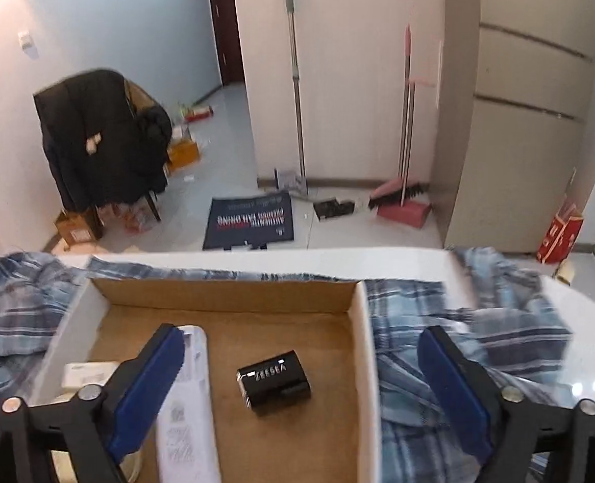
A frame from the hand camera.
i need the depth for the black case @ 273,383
Roughly 18.0 cm.
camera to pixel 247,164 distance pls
Somewhere near 200.9 cm.
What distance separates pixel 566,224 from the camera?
100.7 cm, roughly.
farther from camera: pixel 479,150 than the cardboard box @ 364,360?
Yes.
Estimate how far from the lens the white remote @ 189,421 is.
17.1 cm or so.
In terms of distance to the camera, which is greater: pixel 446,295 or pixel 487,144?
Pixel 487,144 is the more distant one.
